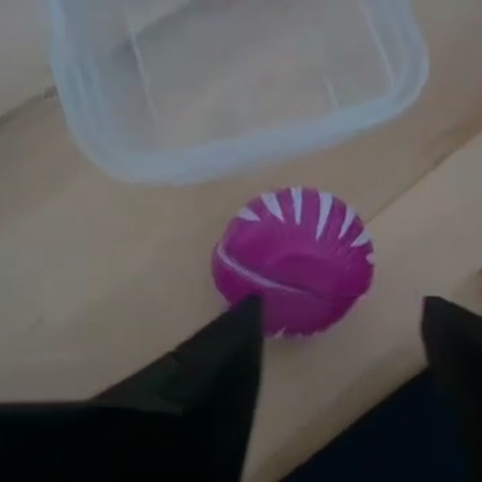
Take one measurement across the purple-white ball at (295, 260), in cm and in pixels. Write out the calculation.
True span ≈ 5.0 cm
Edge pixels: (240, 211), (350, 309)
Apparent span = √((350 − 240)² + (309 − 211)²) = 147 px
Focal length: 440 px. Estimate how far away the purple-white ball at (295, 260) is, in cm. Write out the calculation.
Distance = focal length × true span / apparent span = 440 × 5.0 / 147 = 15.0 cm
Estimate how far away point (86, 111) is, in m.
0.19
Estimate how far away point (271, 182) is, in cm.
18.9
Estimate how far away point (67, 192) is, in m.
0.18
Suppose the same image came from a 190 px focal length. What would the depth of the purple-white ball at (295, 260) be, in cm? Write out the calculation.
Distance = focal length × true span / apparent span = 190 × 5.0 / 147 = 6.5 cm
